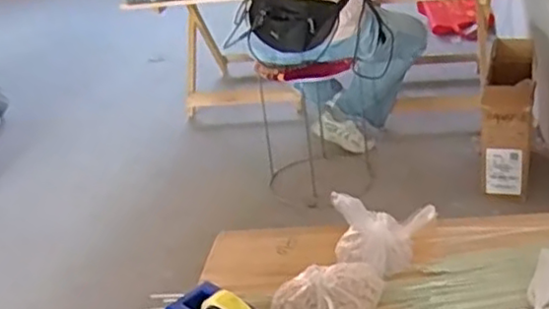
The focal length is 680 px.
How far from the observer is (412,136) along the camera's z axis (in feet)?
8.383

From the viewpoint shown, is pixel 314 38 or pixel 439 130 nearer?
pixel 314 38

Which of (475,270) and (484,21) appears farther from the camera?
(484,21)

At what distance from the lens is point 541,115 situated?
7.619 ft

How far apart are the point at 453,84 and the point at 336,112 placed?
80.1 cm

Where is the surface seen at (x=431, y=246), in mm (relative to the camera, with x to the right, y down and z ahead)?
(221, 130, 935)

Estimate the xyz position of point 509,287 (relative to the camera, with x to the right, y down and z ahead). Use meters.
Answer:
(0.297, 0.169, 0.828)

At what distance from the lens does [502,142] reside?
195.1 cm

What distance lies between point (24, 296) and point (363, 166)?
45.10 inches

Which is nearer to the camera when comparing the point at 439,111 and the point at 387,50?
the point at 387,50

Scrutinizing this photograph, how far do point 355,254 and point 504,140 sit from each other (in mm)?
1178

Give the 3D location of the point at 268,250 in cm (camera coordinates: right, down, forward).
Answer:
(-0.8, 14.2, 100.0)

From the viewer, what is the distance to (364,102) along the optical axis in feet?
7.470

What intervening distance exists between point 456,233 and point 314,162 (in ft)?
4.337

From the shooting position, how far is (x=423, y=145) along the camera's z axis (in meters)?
2.593

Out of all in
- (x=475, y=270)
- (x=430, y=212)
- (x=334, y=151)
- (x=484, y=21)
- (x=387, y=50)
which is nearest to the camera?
(x=475, y=270)

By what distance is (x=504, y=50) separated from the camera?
2104mm

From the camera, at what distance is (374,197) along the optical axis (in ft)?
7.629

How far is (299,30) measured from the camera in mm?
1871

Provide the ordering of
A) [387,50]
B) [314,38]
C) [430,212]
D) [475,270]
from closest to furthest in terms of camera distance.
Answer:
[475,270] → [430,212] → [314,38] → [387,50]

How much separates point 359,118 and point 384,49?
11.00 inches

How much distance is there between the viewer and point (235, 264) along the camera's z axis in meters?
0.977

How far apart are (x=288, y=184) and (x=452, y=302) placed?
1451 millimetres
